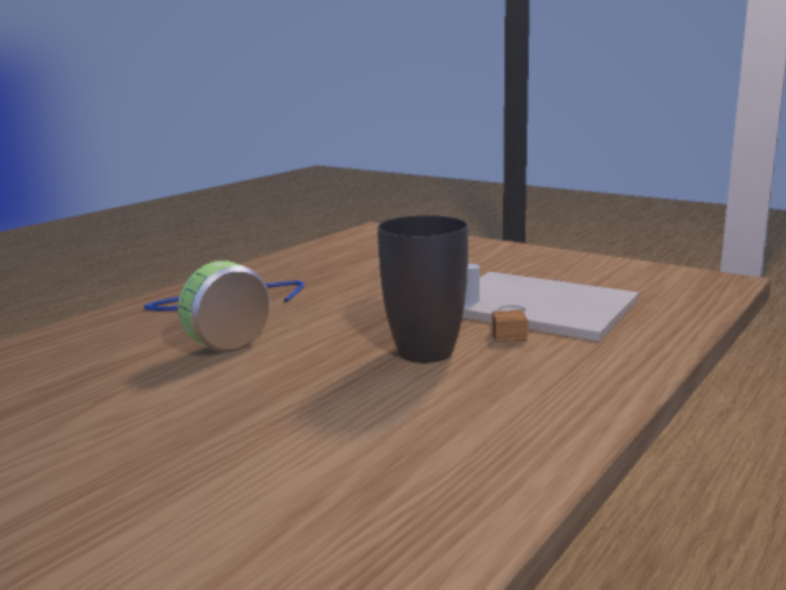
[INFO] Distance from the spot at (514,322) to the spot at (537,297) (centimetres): 11
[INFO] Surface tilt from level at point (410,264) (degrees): 89
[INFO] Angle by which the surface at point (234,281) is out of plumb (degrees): 1
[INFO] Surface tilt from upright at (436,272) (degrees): 2
